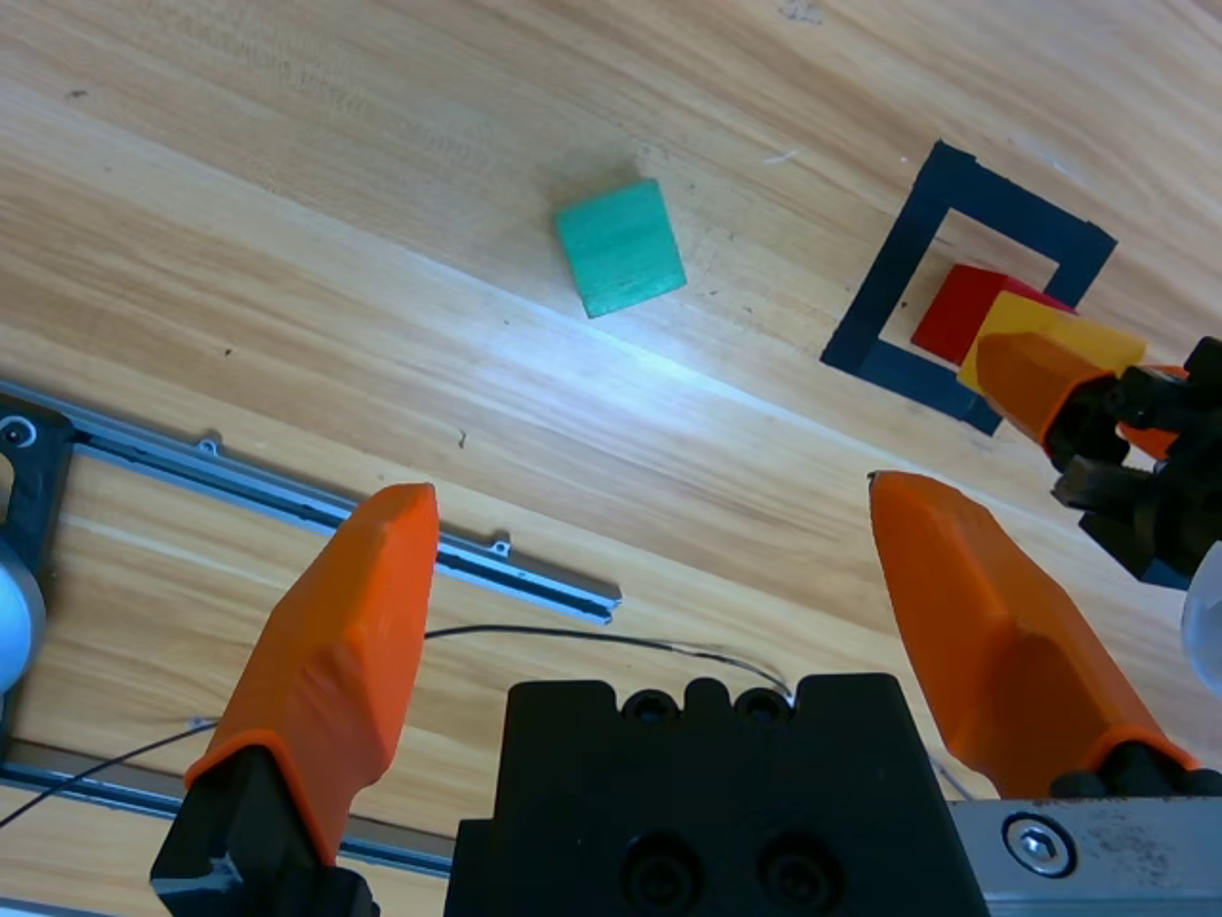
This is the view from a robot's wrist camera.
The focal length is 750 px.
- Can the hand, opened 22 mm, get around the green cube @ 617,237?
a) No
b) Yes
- a
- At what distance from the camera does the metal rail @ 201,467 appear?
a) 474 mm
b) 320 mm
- b
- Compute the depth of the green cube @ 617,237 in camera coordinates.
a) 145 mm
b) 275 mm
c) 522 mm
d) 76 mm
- b
